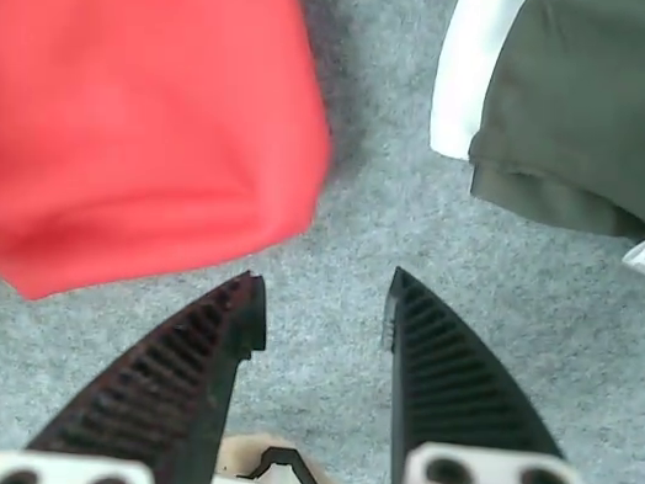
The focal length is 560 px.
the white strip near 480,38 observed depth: 17 cm
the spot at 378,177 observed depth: 21 cm
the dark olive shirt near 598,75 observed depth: 15 cm
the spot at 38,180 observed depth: 20 cm
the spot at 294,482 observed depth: 27 cm
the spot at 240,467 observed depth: 28 cm
